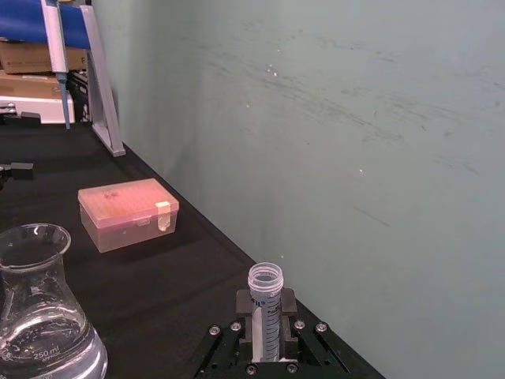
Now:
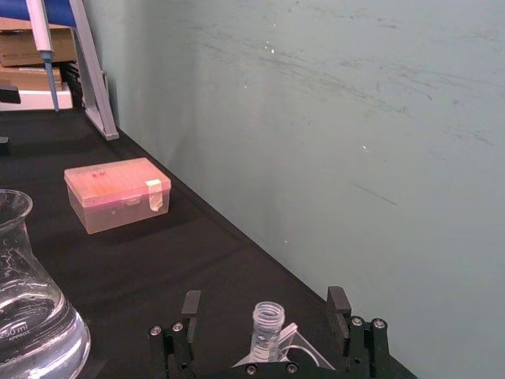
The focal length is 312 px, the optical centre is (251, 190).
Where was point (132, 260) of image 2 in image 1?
[142, 279]
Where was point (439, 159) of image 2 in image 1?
[432, 186]
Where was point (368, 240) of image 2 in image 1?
[363, 259]
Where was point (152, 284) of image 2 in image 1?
[162, 304]
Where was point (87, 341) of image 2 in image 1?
[105, 360]
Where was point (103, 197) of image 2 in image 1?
[116, 219]
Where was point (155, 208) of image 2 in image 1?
[163, 228]
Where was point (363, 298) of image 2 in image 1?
[356, 315]
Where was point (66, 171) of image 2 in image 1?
[80, 192]
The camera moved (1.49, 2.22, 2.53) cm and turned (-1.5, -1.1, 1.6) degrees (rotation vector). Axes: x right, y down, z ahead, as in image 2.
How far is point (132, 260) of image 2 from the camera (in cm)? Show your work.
Same point in image 1: (142, 279)
Lens distortion: small
Corrected for the turn = (142, 279) rotated by (1.5, 1.1, -1.6) degrees = (152, 273)
Parallax in x = 152 - 132 = 20 px
Pixels from centre = 152 - 251 = -99 px
Depth = (focal length · move right - pixels from centre · move ahead) / parallax = (312 · 1.49 - (-99) · 2.53) / 20 = (464.88 - (-250.47)) / 20 = 715.35 / 20 = 35.8 cm
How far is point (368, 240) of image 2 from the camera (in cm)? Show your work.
Same point in image 1: (363, 259)
Lens distortion: small
Corrected for the turn = (363, 259) rotated by (1.5, 1.1, -1.6) degrees = (371, 248)
Parallax in y = 248 - 240 = 8 px, too small to triangulate
Estimated depth ≈ 69.8 cm
